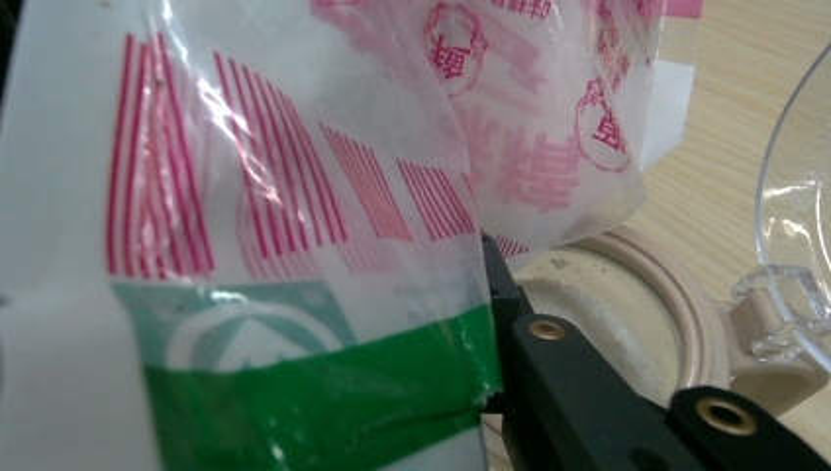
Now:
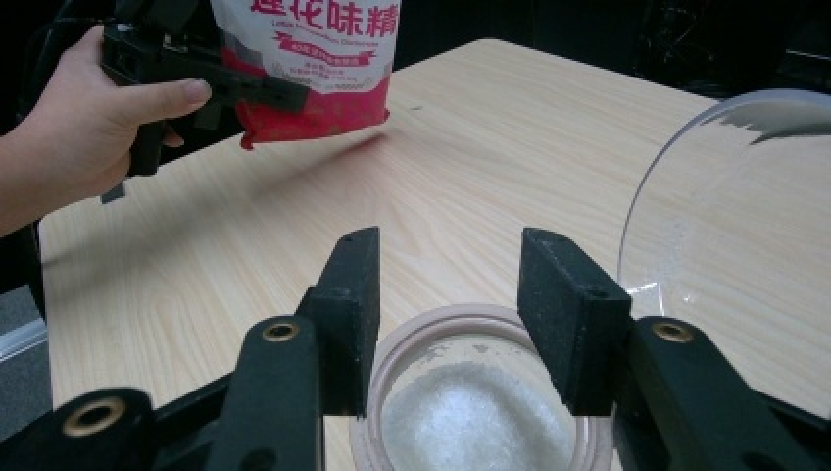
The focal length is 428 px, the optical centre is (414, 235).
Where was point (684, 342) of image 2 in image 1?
on the gripper
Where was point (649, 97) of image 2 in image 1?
out of view
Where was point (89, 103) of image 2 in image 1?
out of view
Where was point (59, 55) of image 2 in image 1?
out of view
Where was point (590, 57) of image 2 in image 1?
out of view
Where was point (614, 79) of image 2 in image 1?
out of view
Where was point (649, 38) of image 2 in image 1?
out of view
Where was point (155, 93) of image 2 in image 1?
out of view
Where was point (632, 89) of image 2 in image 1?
out of view
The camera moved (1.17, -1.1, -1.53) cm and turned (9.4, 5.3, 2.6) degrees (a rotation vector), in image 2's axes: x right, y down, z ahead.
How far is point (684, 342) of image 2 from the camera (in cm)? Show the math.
Match in image 1: it moves with the camera, so can't triangulate
Estimated depth ≈ 6.5 cm
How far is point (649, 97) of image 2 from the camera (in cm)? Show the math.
Match in image 1: out of view, so can't triangulate
Estimated depth ≈ 45.4 cm
